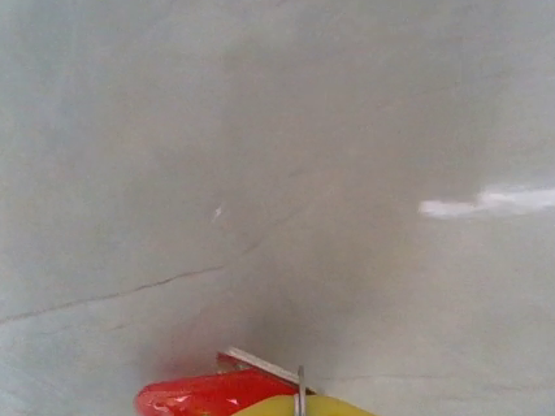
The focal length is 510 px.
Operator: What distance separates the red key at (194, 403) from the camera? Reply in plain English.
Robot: Somewhere near 113 mm.
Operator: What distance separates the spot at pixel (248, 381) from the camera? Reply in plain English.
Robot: Somewhere near 111 mm.
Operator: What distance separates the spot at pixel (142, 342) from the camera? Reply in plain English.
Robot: Somewhere near 117 mm.
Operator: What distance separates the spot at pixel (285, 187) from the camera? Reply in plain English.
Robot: Somewhere near 94 mm.
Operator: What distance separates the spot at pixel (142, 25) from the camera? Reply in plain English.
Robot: Somewhere near 83 mm.
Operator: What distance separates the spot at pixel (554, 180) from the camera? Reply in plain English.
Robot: Somewhere near 86 mm.
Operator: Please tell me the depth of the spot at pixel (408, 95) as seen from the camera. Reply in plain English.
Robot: Depth: 83 mm.
